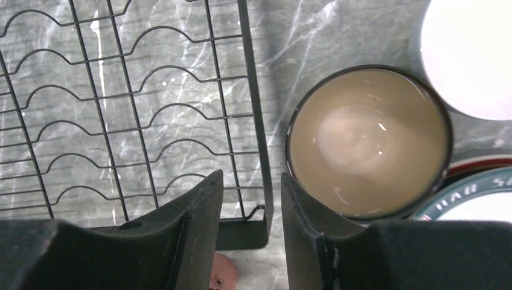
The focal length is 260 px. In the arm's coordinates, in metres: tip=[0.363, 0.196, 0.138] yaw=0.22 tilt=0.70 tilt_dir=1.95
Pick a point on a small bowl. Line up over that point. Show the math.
Small bowl: at (370, 136)
Going straight down, the gripper lands at: (271, 140)
Error right in the picture ≈ 0.099 m
Error up in the picture ≈ 0.007 m
Picture right, in the arm's axes = (cos(yaw), sin(yaw)) = (cos(0.22), sin(0.22)) = (0.976, 0.218)
Picture up, in the arm's axes = (-sin(yaw), cos(yaw)) = (-0.218, 0.976)
Move = error right × picture right + error up × picture up = 0.099 × (0.976, 0.218) + 0.007 × (-0.218, 0.976) = (0.095, 0.028) m
Goal = tip + move = (0.363, 0.196) + (0.095, 0.028) = (0.458, 0.224) m
Length of the move = √(0.095² + 0.028²) = 0.099 m
Lined up to begin with (within 0.02 m)? 0.099 ≥ 0.02, so no
